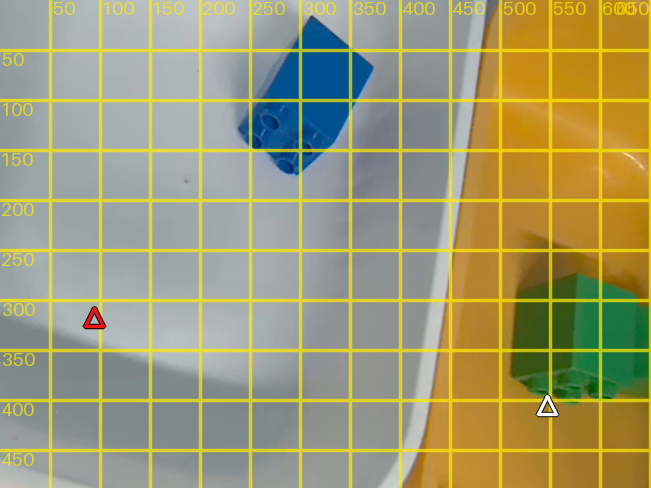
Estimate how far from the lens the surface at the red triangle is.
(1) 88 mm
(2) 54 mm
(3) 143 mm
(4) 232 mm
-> 4
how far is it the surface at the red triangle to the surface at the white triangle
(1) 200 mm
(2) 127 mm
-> 1
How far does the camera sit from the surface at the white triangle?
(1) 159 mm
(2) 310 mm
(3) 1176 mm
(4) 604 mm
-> 2
